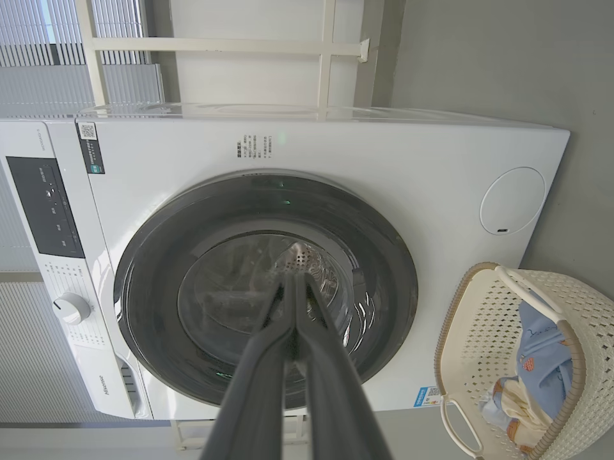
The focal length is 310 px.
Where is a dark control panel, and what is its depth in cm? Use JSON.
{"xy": [45, 207], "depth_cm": 42.4}
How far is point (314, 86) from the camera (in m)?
1.145
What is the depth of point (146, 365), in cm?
52.4
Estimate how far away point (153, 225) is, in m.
0.397
